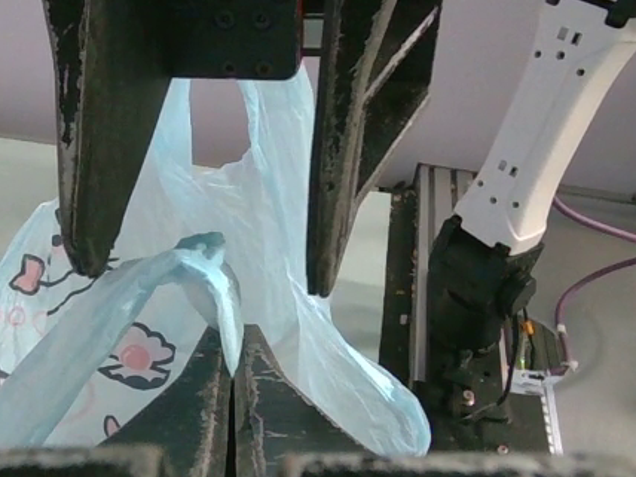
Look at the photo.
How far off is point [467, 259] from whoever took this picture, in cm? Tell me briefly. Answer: Point [467, 259] lies at roughly 56.5 cm from the camera.
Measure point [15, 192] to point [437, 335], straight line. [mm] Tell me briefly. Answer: A straight line from point [15, 192] to point [437, 335] would be 543 mm long.
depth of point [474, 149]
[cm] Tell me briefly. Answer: Point [474, 149] has a depth from the camera of 89.0 cm.
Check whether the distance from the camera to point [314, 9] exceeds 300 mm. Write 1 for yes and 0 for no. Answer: 0
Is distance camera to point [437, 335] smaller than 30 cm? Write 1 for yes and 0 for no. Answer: 0
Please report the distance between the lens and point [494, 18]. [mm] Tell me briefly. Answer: The range from the camera to point [494, 18] is 780 mm.
